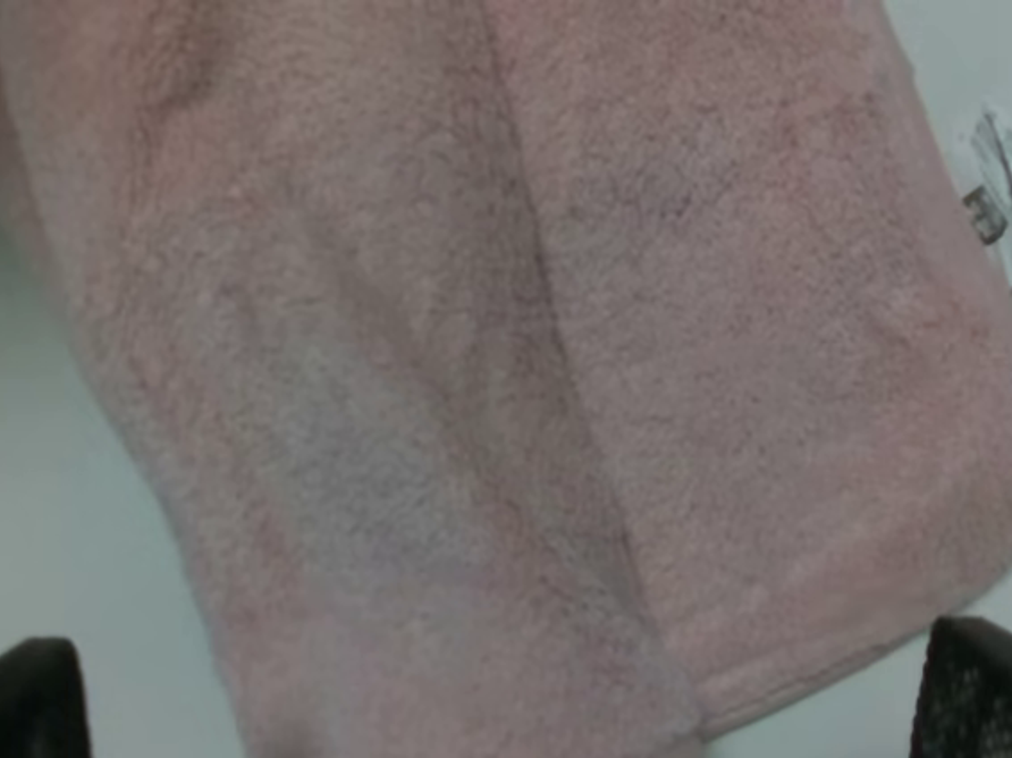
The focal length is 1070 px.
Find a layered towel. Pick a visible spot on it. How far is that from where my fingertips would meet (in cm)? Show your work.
Where the fingertips would meet: at (503, 712), depth ≈ 12.0 cm
Layered towel: at (519, 395), depth ≈ 19.6 cm
Forward = object depth - fingertip depth = 19.6 - 12.0 = 7.6 cm
Right of the fingertips ≈ 0.6 cm
Down from the fingertips ≈ -3.8 cm
Distance = √(forward² + right² + down²) = √(7.6² + 0.6² + (-3.8)²) = 8.5 cm
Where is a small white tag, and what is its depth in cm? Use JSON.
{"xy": [1002, 199], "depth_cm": 21.0}
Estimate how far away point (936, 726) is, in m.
0.117
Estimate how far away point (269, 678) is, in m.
0.187
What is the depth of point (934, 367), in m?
0.210
